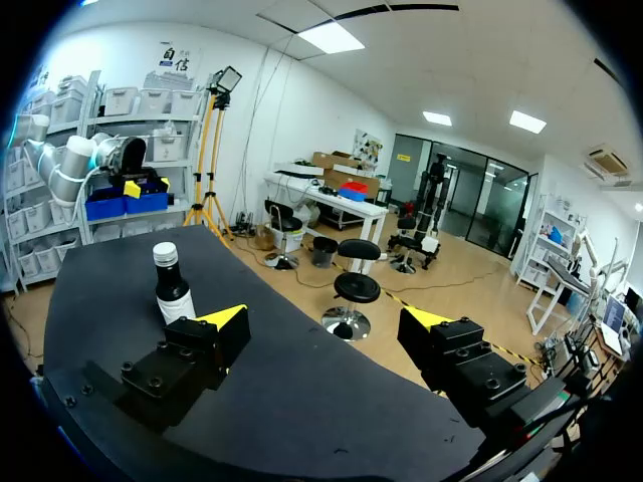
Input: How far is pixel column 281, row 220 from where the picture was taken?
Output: about 183cm
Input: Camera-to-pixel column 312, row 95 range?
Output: about 264cm
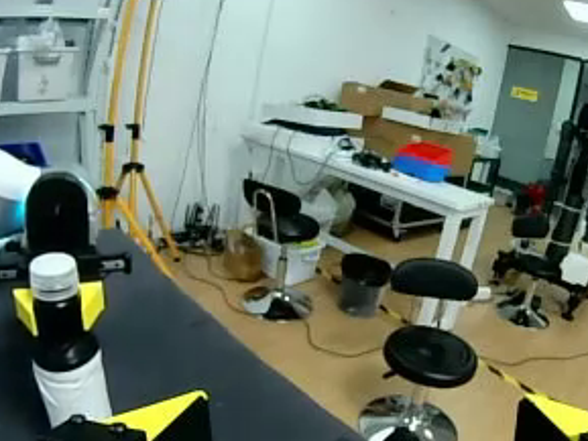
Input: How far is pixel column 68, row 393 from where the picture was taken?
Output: about 29cm
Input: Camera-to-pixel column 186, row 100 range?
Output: about 251cm
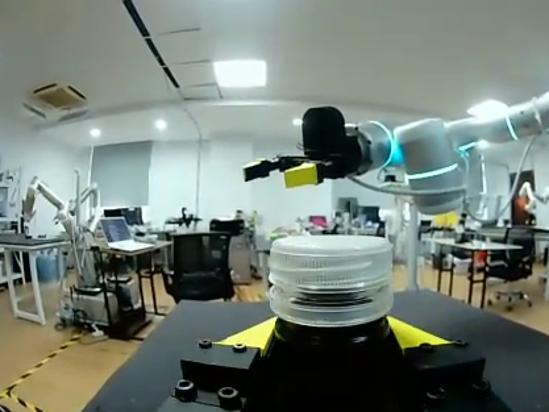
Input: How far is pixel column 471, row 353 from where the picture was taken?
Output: about 6cm
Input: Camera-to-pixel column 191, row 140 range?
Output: about 380cm
